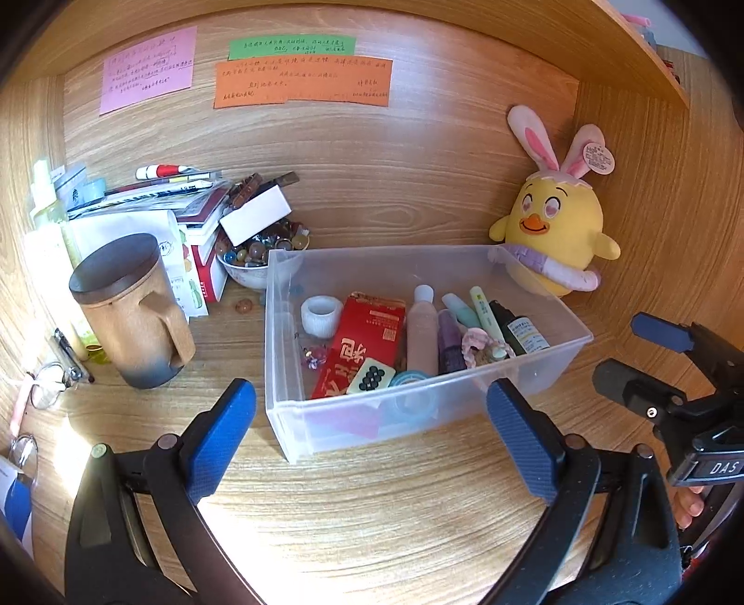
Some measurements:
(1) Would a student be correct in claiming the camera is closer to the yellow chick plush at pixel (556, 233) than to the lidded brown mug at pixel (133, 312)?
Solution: no
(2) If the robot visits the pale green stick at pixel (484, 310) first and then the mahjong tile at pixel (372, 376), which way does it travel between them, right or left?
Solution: left
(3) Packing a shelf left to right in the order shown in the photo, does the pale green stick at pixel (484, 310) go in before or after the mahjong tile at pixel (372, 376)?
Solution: after
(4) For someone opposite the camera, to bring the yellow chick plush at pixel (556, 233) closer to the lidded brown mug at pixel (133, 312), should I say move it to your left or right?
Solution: right
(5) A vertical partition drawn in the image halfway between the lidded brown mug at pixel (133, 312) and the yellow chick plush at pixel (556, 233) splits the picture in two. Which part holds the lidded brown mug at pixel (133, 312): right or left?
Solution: left
